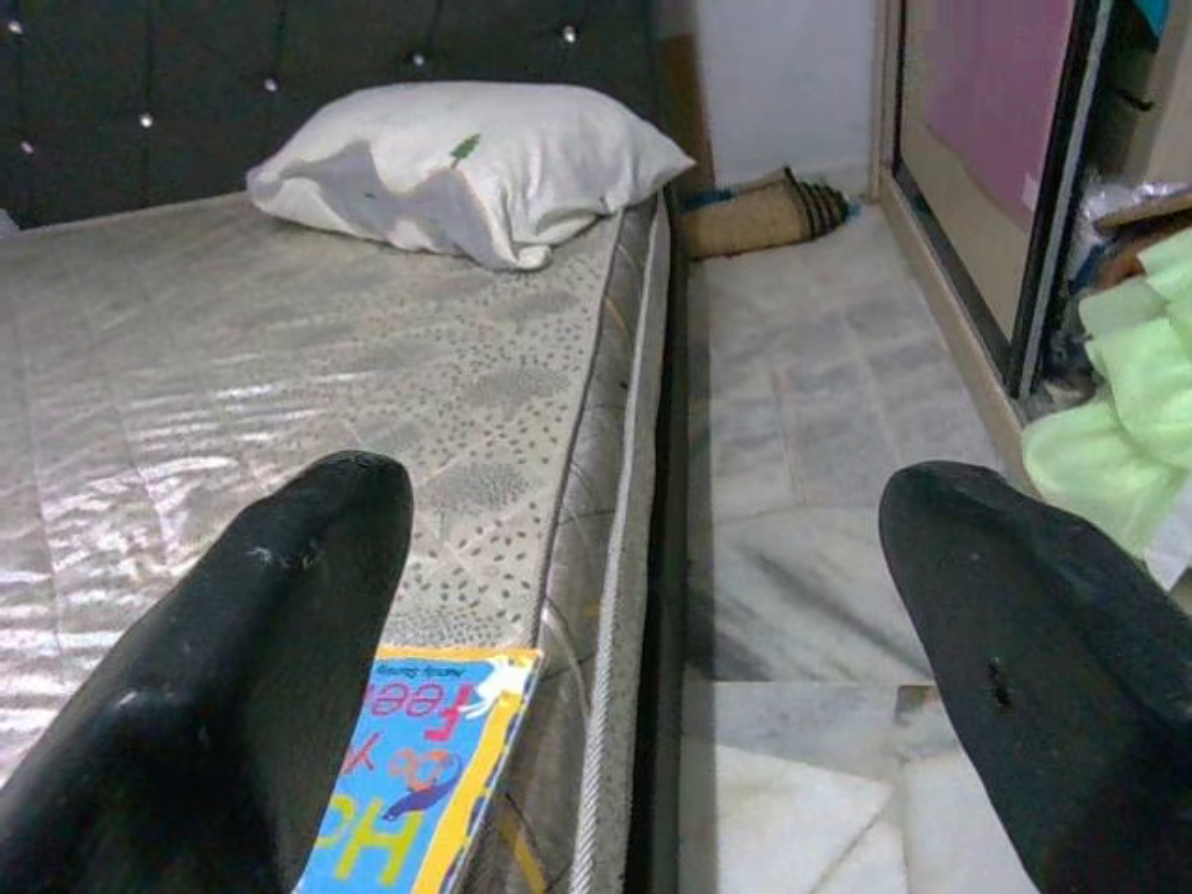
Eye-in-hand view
- how long is the soft white pillow actually, not in the image
(Unit: m) Round it. Just the number.
= 0.68
- Where along the depth axis is the soft white pillow, counting from the camera? (Unit: m) Round it. Just the number.
= 0.93
